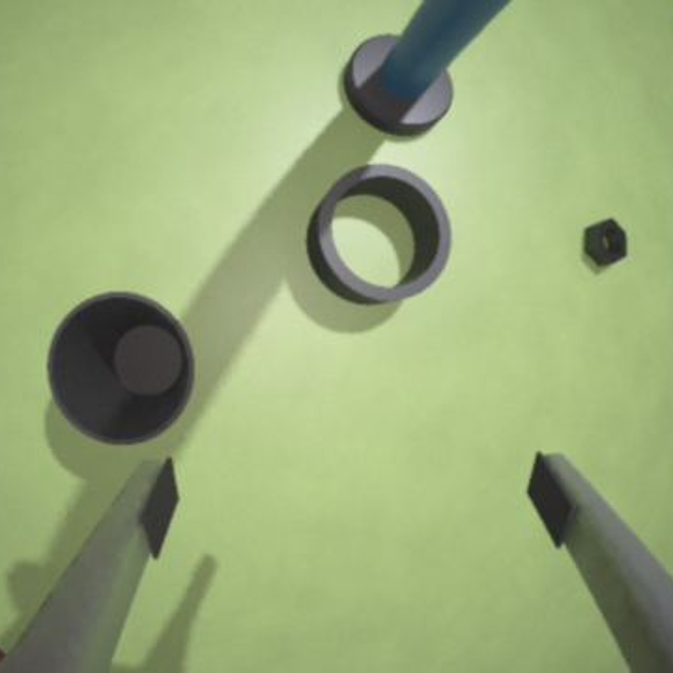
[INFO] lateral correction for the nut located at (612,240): right
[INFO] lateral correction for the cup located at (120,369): left
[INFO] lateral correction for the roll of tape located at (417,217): right
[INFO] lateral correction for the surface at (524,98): right
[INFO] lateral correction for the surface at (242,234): left
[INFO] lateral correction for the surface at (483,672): right
